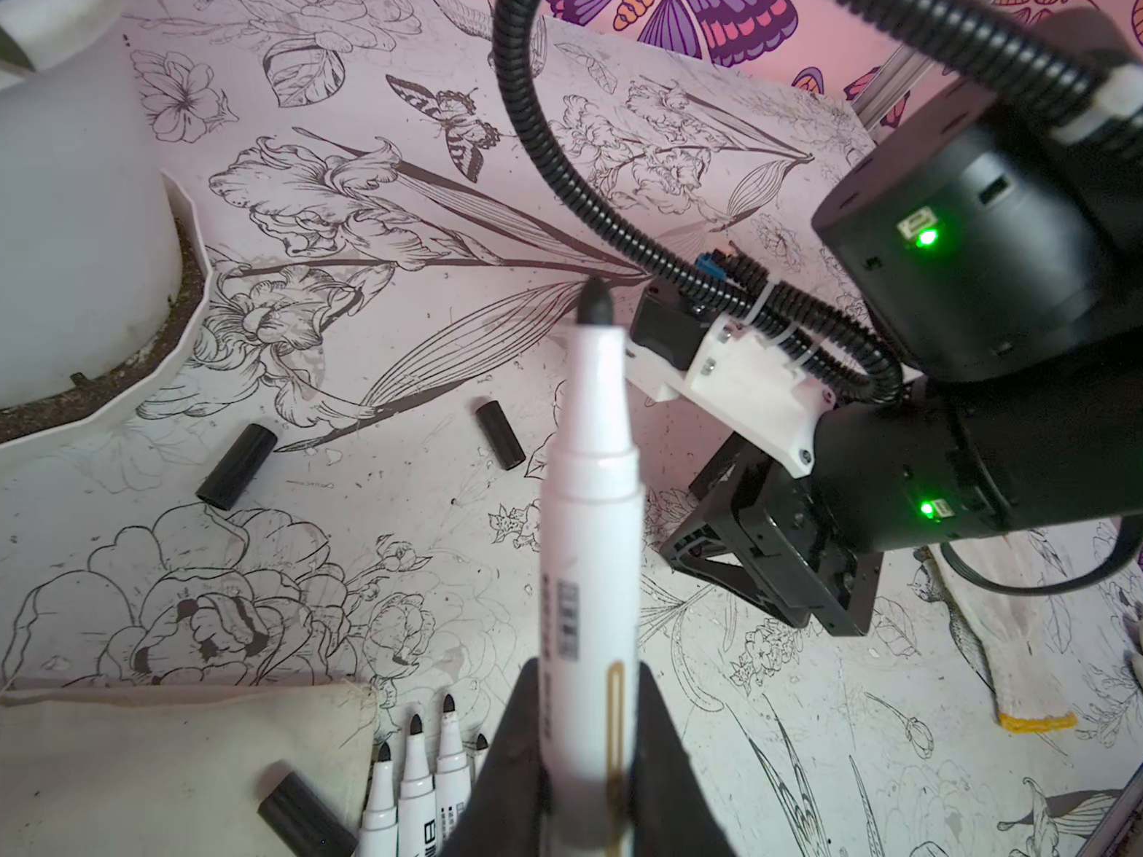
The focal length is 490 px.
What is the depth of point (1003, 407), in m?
0.15
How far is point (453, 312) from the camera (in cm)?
29.1
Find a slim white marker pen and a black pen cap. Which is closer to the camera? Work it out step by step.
Slim white marker pen: pixel (594, 494), depth ~ 5.8 cm
Black pen cap: pixel (249, 451), depth ~ 21.0 cm
Depths: 5.8 < 21.0
Closer: slim white marker pen
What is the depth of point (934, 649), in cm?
33.5
